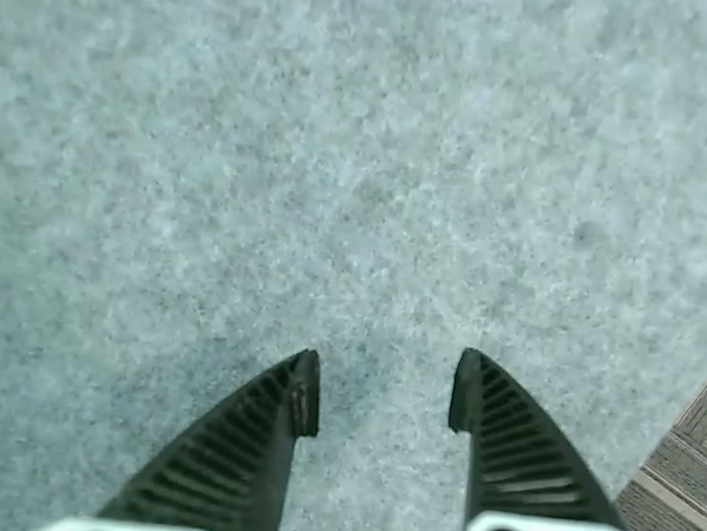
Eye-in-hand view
In camera coordinates, the darker floor tile at (x=688, y=480) has a depth of 37 inches.
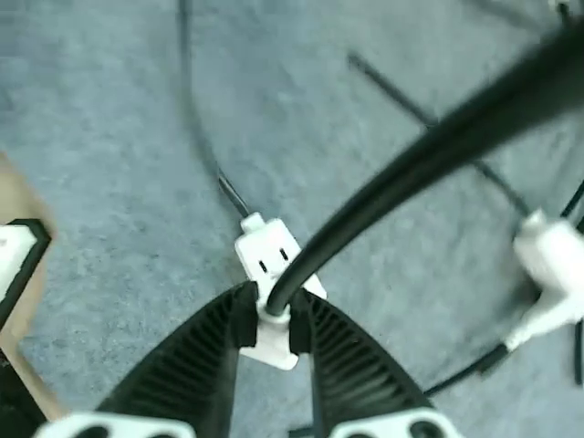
In camera coordinates, the surface at (x=364, y=352) has a depth of 4 inches.
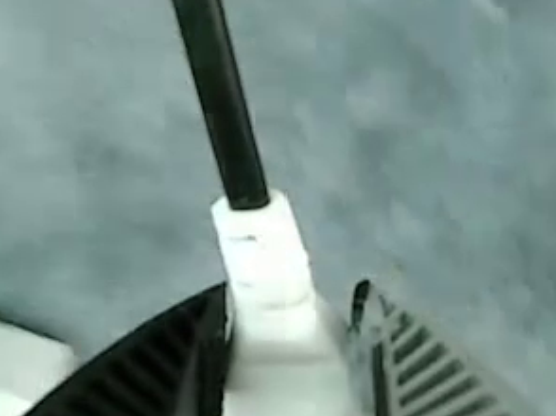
In camera coordinates, the white two-prong plug at (x=280, y=381) has a depth of 5 inches.
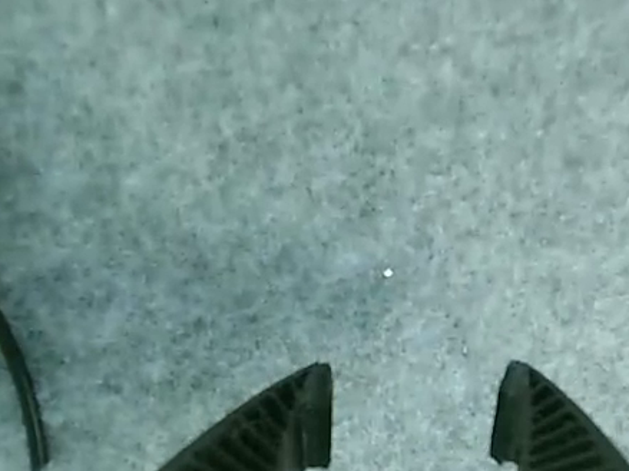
In camera coordinates, the surface at (x=595, y=342) has a depth of 6 inches.
